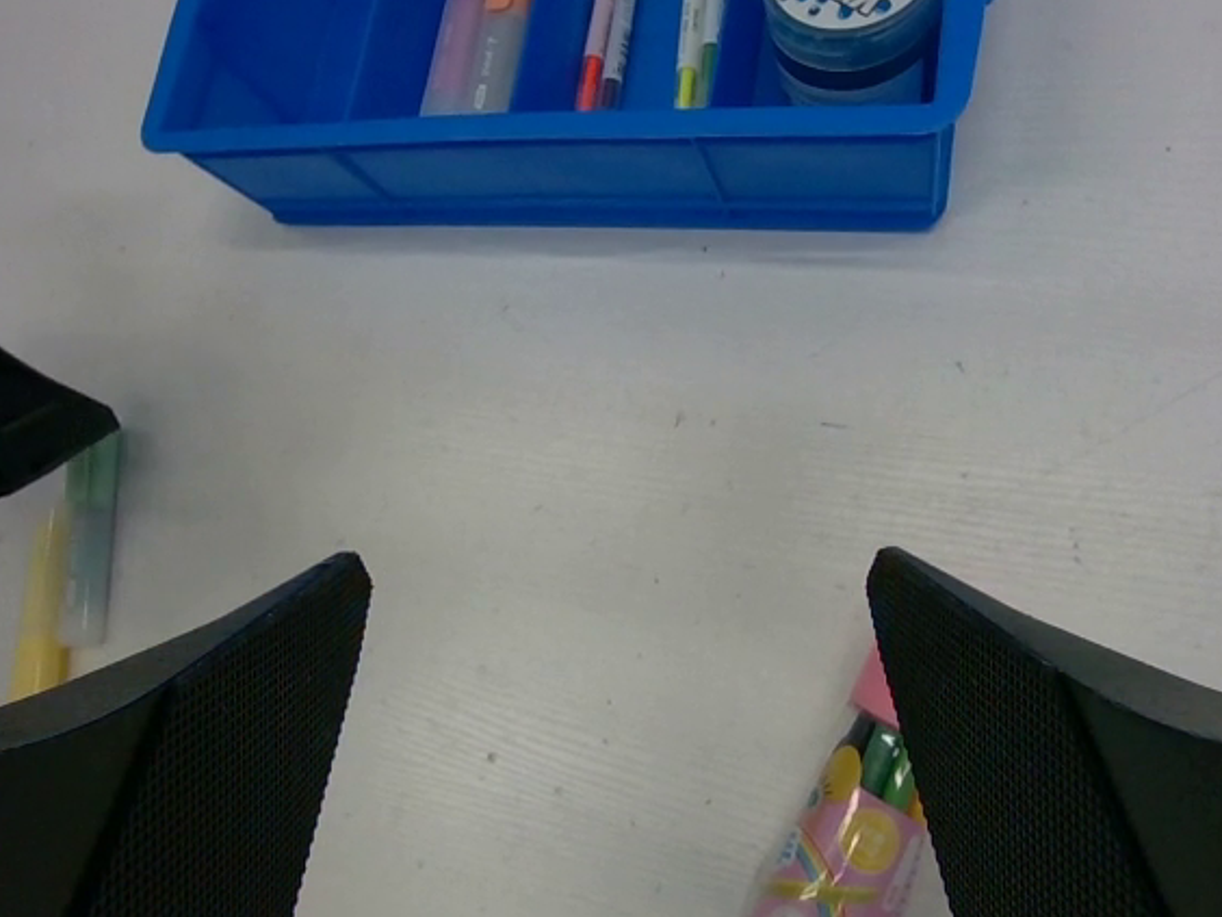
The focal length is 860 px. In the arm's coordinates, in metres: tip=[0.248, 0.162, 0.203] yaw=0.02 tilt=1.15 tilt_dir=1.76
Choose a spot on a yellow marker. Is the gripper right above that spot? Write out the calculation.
Yellow marker: pixel (42, 662)
Going straight down, the gripper lands at: (795, 610)
Gap right in the image ≈ -0.372 m
Gap up in the image ≈ -0.023 m
Image right, in the arm's axes = (cos(yaw), sin(yaw)) = (cos(0.02), sin(0.02)) = (1.000, 0.020)
Image up, in the arm's axes = (-sin(yaw), cos(yaw)) = (-0.020, 1.000)
Move = gap right × image right + gap up × image up = -0.372 × (1.000, 0.020) + (-0.023) × (-0.020, 1.000) = (-0.372, -0.030) m
Goal = tip + move = (0.248, 0.162) + (-0.372, -0.030) = (-0.124, 0.132) m
Length of the move = √((-0.372)² + (-0.030)²) = 0.373 m
Lined up (within 0.02 m)? 0.373 ≥ 0.02, so no
